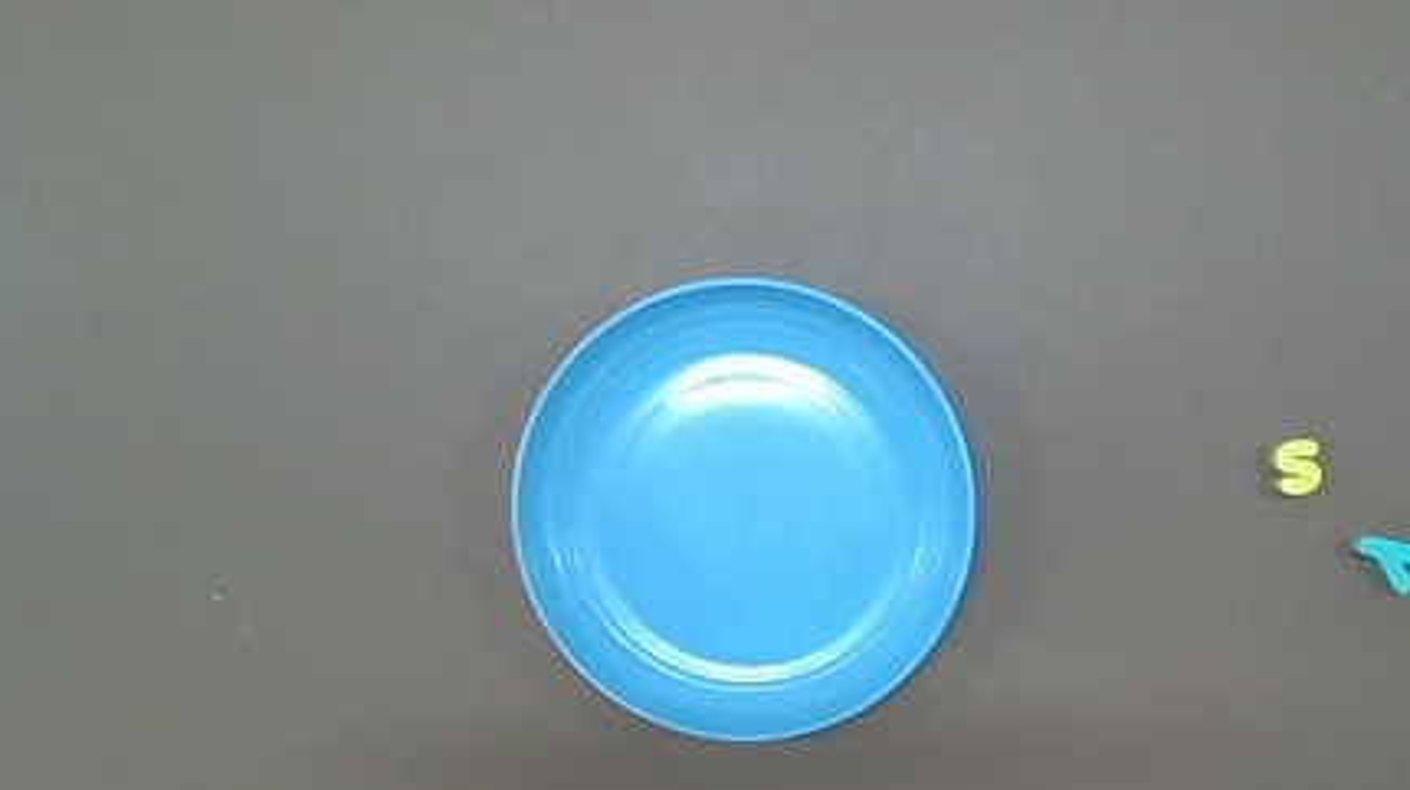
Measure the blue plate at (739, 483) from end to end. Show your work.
True size ≈ 19.8 cm
Edges: (513, 509), (975, 509)
Apparent size = 975 - 513 = 462 px
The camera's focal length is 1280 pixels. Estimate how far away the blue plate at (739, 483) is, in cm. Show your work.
Distance = focal length × true size / apparent size = 1280 × 19.8 / 462 = 54.9 cm
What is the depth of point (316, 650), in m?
0.574
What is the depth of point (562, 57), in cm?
54.8
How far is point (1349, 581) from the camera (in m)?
0.569
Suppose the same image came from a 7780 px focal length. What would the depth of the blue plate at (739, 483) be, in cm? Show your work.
Distance = focal length × true size / apparent size = 7780 × 19.8 / 462 = 333.4 cm
